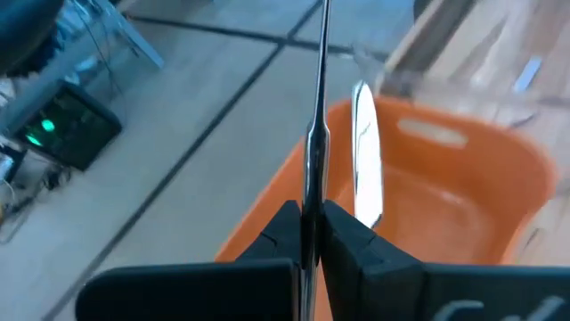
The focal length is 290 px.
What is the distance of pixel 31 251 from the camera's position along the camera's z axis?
77.08 inches

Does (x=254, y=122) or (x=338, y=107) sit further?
(x=254, y=122)

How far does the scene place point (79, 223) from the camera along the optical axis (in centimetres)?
189.6

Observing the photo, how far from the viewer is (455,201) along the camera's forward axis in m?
0.214

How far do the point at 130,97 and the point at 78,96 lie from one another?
496 mm

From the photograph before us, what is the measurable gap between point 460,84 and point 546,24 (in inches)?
3.79

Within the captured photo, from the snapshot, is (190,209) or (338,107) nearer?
(338,107)

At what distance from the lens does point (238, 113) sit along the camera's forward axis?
5.897 ft

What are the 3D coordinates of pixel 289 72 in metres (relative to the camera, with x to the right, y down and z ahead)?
(0.013, -0.564, 1.798)

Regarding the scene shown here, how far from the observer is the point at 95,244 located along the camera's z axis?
1720 millimetres

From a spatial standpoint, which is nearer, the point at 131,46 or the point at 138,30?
the point at 131,46

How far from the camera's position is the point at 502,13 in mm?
297

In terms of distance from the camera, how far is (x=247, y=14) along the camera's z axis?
2.427 metres

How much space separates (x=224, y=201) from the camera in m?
1.479

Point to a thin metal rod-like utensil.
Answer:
(317, 116)

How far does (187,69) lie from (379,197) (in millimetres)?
2468

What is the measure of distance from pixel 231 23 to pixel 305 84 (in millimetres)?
1221

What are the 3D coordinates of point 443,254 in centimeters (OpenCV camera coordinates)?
(11.1, 6.5, 20.4)
